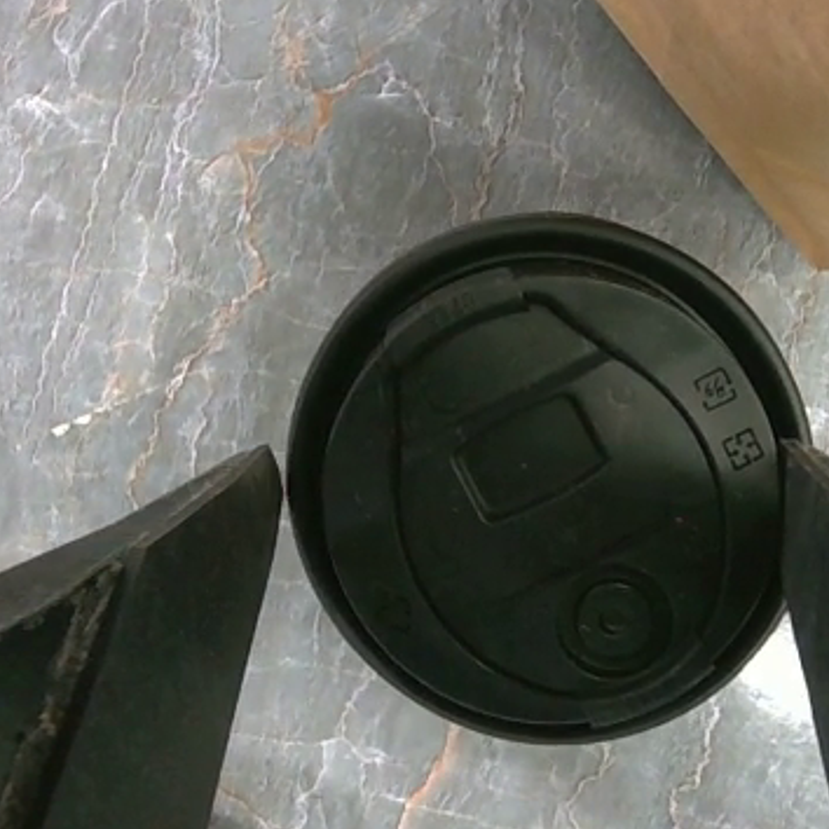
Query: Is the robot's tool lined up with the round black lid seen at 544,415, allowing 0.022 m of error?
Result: yes
